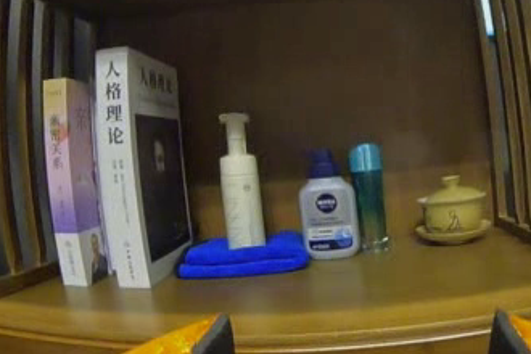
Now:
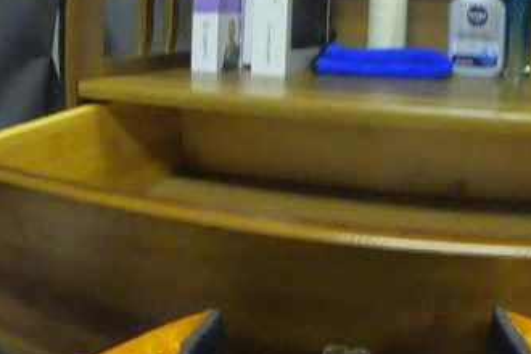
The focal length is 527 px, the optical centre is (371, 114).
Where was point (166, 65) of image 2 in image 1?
[40, 279]
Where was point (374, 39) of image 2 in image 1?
[232, 235]
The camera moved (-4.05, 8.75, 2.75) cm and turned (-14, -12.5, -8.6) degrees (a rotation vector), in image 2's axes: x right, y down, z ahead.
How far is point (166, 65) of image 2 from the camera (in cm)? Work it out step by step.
Match in image 1: (40, 279)
Lens distortion: too large to triangulate
Estimated depth ≈ 50.8 cm
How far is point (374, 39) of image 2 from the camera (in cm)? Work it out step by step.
Match in image 1: (232, 235)
Lens distortion: too large to triangulate
Estimated depth ≈ 57.3 cm
